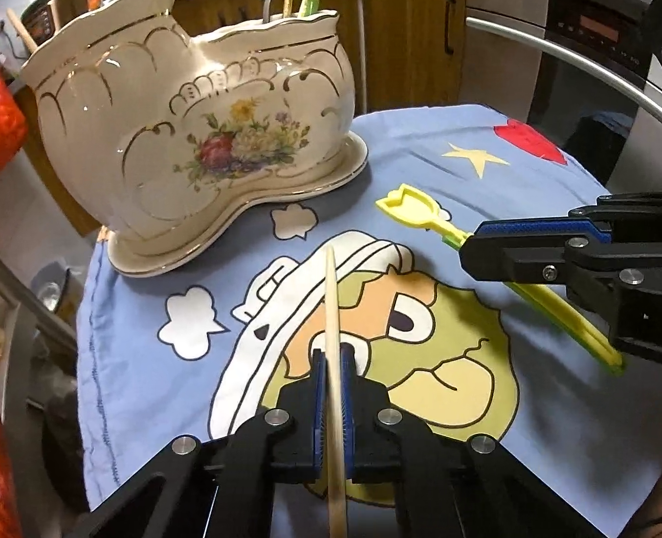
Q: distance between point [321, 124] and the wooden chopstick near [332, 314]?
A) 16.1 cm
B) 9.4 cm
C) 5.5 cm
B) 9.4 cm
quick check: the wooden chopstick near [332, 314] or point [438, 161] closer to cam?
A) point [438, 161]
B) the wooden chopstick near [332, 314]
B) the wooden chopstick near [332, 314]
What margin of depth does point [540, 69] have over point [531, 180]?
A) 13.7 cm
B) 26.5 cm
A) 13.7 cm
